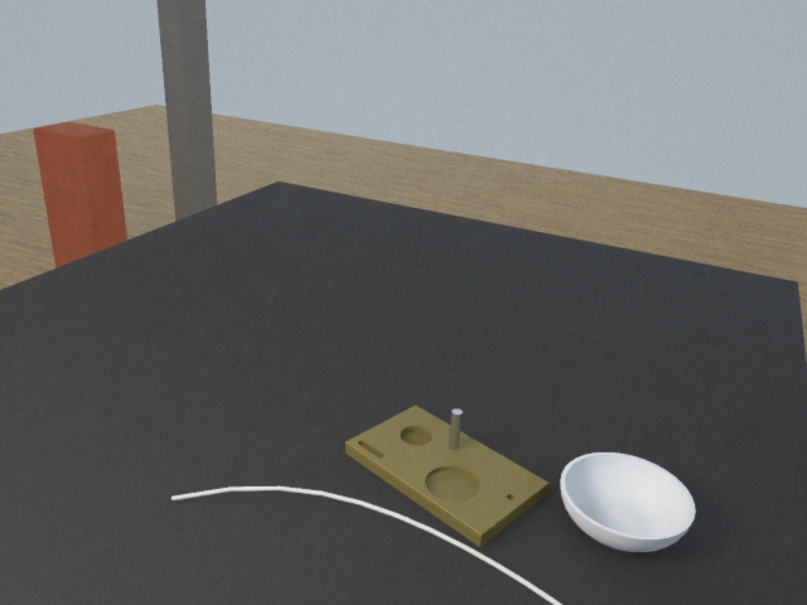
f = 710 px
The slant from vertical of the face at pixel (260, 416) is 90 degrees.
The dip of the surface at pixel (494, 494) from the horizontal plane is 0 degrees.
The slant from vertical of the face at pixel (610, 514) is 90 degrees.
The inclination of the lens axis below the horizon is 25 degrees.
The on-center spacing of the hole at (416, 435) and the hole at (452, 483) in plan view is 6 cm.
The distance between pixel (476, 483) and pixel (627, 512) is 11 cm.
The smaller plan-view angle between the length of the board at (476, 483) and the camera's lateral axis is 45 degrees.
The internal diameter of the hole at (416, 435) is 3 cm.
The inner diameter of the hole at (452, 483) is 4 cm.
